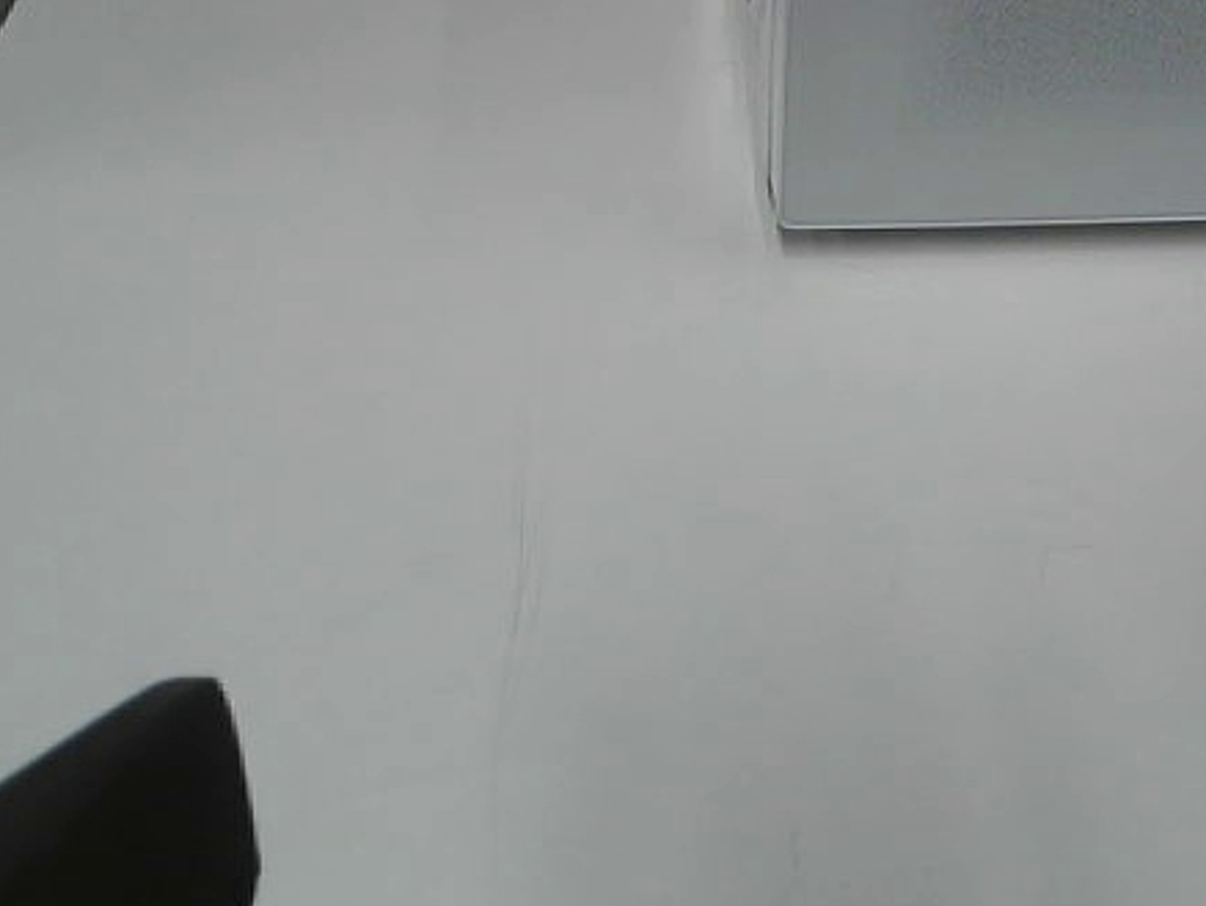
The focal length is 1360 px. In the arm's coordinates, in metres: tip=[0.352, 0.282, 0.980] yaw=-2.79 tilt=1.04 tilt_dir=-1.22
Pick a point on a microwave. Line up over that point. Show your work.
Microwave: pixel (1017, 17)
Spot straight below the gripper: below the picture
Error right in the picture ~ 0.077 m
Error up in the picture ~ 0.343 m
Picture right, in the arm's axes = (cos(yaw), sin(yaw)) = (cos(-2.79), sin(-2.79)) = (-0.939, -0.344)
Picture up, in the arm's axes = (-sin(yaw), cos(yaw)) = (0.344, -0.939)
Move = error right * picture right + error up * picture up = 0.077 * (-0.939, -0.344) + 0.343 * (0.344, -0.939) = (0.046, -0.349) m
New position = tip + move = (0.352, 0.282) + (0.046, -0.349) = (0.398, -0.067) m
Distance to move = sqrt(0.046**2 + (-0.349)**2) = 0.352 m
Lined up already (within 0.02 m)? 0.352 >= 0.02, so no
